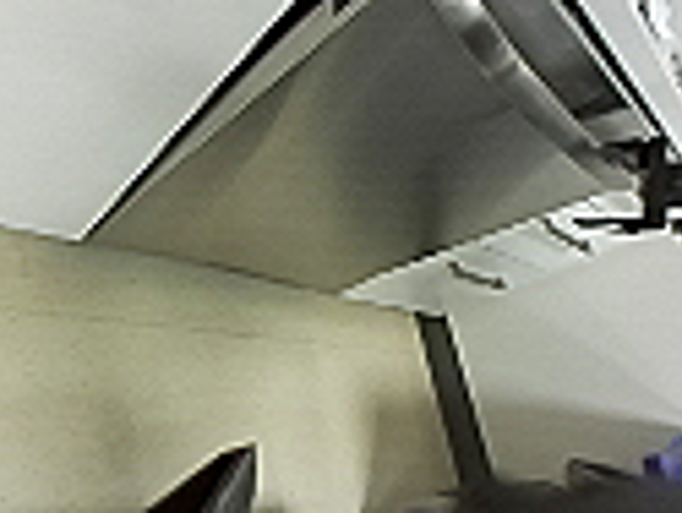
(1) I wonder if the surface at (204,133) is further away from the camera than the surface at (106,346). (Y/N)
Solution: N.
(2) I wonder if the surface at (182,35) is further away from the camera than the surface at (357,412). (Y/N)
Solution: N.
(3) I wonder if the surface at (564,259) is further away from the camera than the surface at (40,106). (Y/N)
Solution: Y.
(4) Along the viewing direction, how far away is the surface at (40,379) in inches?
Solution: 31
